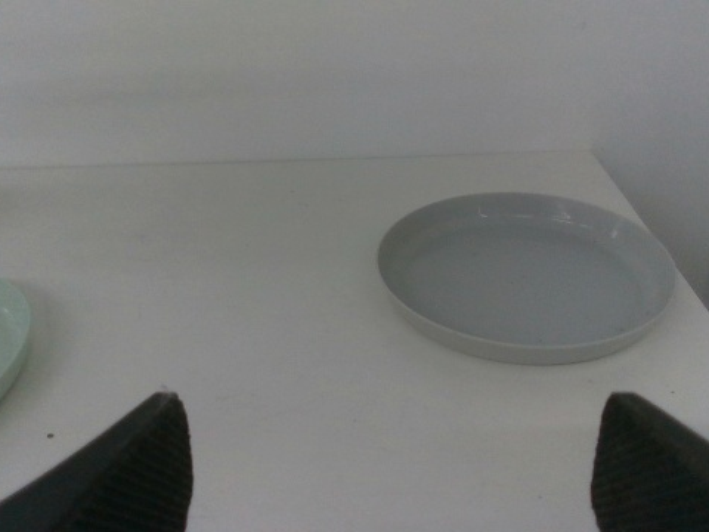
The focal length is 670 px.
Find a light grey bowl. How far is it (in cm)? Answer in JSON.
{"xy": [529, 278], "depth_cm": 43.7}
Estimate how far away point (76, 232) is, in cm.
51.3
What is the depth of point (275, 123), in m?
0.61
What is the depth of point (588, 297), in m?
0.42
